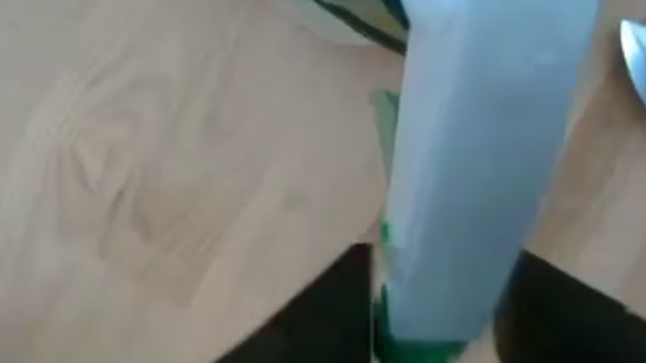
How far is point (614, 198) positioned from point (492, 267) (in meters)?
0.16

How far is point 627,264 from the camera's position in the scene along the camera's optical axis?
21.0 centimetres

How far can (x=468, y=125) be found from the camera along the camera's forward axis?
0.206ft

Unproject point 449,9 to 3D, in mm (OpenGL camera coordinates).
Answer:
(13, 18, -58)

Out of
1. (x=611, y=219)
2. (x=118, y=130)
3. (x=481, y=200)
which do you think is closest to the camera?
(x=481, y=200)

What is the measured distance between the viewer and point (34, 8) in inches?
9.29

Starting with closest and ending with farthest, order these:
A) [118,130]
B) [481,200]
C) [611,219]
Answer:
[481,200]
[611,219]
[118,130]

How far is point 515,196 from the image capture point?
2.64 inches

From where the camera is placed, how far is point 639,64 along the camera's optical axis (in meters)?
0.20

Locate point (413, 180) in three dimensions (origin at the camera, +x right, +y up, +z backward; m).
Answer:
(0.011, 0.000, -0.070)

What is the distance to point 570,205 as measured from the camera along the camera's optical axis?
211mm

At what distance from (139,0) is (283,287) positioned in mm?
126

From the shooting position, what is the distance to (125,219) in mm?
238

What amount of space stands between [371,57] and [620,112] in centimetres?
9.6

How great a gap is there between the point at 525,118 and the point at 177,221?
192 mm

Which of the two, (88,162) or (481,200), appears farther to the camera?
(88,162)

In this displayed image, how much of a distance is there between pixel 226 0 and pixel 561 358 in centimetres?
19.1

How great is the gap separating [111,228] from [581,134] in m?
0.19

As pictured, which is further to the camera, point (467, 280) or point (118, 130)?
point (118, 130)

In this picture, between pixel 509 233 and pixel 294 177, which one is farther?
pixel 294 177

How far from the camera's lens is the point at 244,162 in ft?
0.75

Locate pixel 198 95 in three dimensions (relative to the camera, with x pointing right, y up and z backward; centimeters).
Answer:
(-4.8, 3.4, -22.9)

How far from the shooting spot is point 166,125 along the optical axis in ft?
0.76
